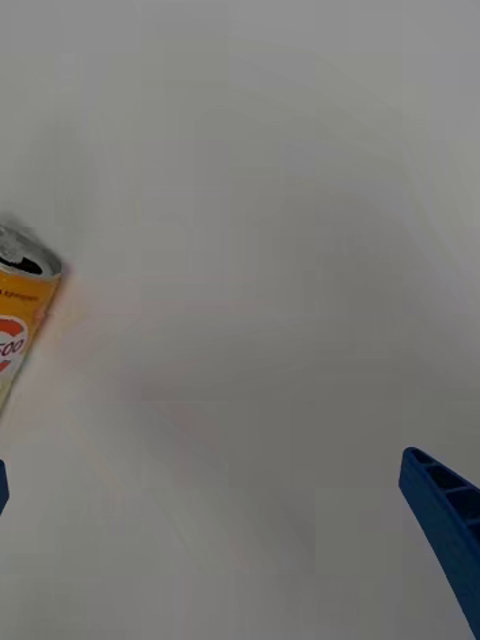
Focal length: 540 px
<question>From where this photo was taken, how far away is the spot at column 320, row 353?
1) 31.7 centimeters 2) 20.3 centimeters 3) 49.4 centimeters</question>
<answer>2) 20.3 centimeters</answer>
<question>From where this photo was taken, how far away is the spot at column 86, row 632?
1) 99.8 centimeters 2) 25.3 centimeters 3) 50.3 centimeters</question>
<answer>2) 25.3 centimeters</answer>
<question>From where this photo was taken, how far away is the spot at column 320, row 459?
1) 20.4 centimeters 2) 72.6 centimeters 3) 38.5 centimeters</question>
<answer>1) 20.4 centimeters</answer>
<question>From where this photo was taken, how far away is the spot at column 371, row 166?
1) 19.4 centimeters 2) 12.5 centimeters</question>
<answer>1) 19.4 centimeters</answer>
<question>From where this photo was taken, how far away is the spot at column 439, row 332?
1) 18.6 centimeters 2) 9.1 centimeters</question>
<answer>1) 18.6 centimeters</answer>
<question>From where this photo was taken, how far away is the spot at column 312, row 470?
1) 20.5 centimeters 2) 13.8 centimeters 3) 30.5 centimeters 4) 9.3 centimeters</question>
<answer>1) 20.5 centimeters</answer>
